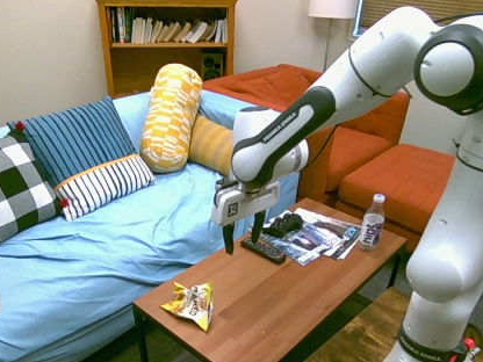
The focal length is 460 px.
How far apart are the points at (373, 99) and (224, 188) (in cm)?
37.5
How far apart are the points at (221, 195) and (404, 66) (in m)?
0.457
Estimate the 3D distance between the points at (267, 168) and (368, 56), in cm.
25.9
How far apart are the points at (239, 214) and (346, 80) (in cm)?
40.9
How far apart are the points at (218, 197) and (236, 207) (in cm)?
5.4
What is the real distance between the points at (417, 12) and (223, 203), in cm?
51.3
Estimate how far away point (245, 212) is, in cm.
109.1
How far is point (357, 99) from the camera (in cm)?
76.7
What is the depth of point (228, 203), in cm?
103.4
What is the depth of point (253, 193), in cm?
106.4
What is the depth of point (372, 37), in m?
0.715
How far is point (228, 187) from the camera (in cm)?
103.2
